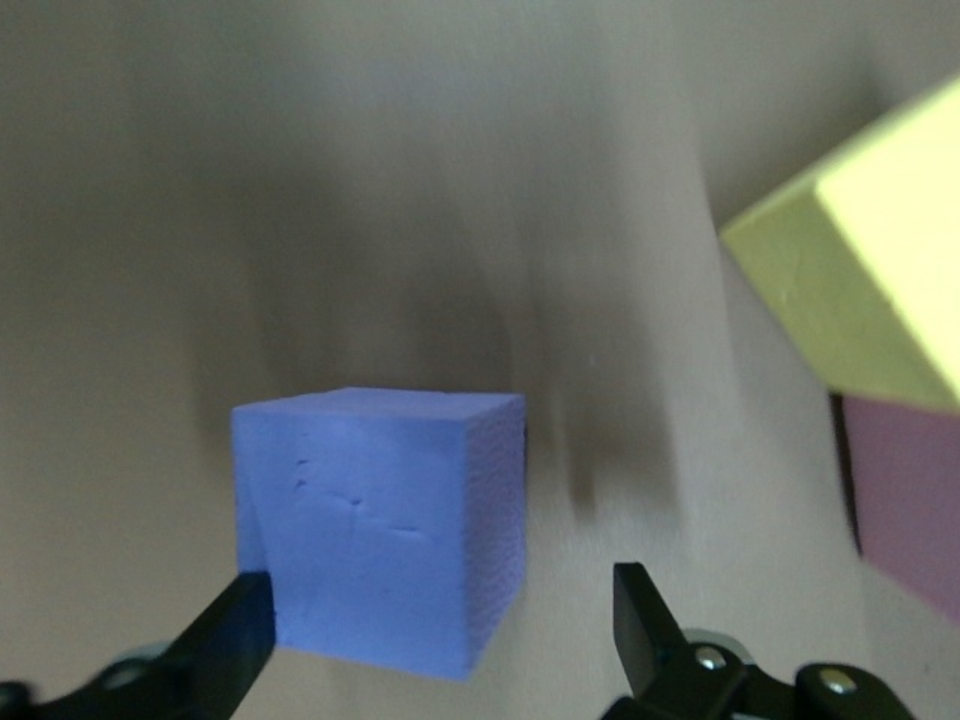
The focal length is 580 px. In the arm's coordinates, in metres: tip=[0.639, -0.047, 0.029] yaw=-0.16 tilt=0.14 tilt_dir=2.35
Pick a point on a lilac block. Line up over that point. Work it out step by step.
Lilac block: at (381, 495)
Where the gripper would land: (445, 573)
Offset right in the image ≈ -0.008 m
Offset up in the image ≈ 0.031 m
Image right, in the arm's axes = (cos(yaw), sin(yaw)) = (cos(-0.16), sin(-0.16)) = (0.987, -0.159)
Image up, in the arm's axes = (-sin(yaw), cos(yaw)) = (0.159, 0.987)
Move = offset right · image right + offset up · image up = -0.008 · (0.987, -0.159) + 0.031 · (0.159, 0.987) = (-0.003, 0.032) m
Target = tip + move = (0.639, -0.047) + (-0.003, 0.032) = (0.636, -0.015) m
Distance to move = √((-0.003)² + 0.032²) = 0.032 m
Lined up before the move (within 0.02 m)? 0.032 ≥ 0.02, so no
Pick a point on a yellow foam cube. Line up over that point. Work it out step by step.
Yellow foam cube: at (851, 248)
Where the gripper would land: (445, 573)
Offset right in the image ≈ 0.096 m
Offset up in the image ≈ 0.084 m
Image right, in the arm's axes = (cos(yaw), sin(yaw)) = (cos(-0.16), sin(-0.16)) = (0.987, -0.159)
Image up, in the arm's axes = (-sin(yaw), cos(yaw)) = (0.159, 0.987)
Move = offset right · image right + offset up · image up = 0.096 · (0.987, -0.159) + 0.084 · (0.159, 0.987) = (0.108, 0.068) m
Target = tip + move = (0.639, -0.047) + (0.108, 0.068) = (0.747, 0.021) m
Distance to move = √(0.108² + 0.068²) = 0.128 m
Lined up before the move (within 0.02 m)? 0.128 ≥ 0.02, so no
